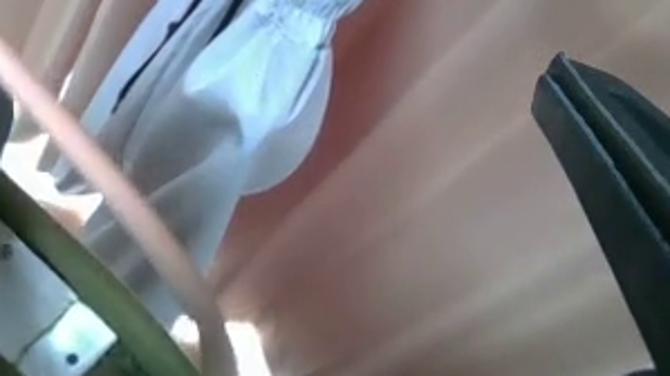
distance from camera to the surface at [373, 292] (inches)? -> About 37.5 in from the camera.
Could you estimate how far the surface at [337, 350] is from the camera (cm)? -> Approximately 107.9 cm.
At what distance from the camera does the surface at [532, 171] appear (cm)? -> 72.2 cm or so.
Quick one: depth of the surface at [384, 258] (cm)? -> The surface at [384, 258] sits about 90.3 cm away.
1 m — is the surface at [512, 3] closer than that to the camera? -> yes
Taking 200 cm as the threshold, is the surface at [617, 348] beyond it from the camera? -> no
